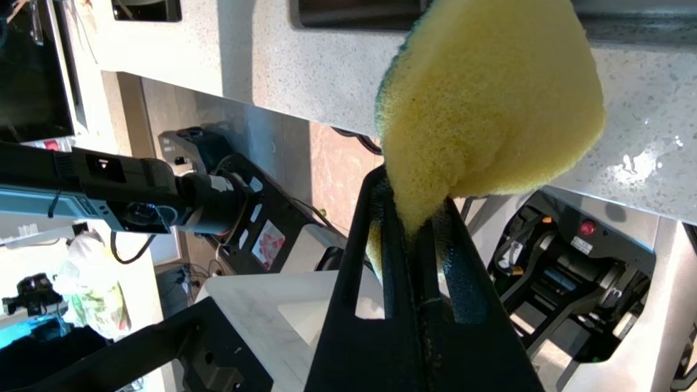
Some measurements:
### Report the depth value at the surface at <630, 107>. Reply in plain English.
The distance between the camera and the surface at <630, 107> comes out to 28.0 cm.

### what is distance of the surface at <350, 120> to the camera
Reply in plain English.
From the look of it, the surface at <350, 120> is 48.3 cm from the camera.

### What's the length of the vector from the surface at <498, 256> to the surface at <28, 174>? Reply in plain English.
From the surface at <498, 256> to the surface at <28, 174> it is 98.8 cm.

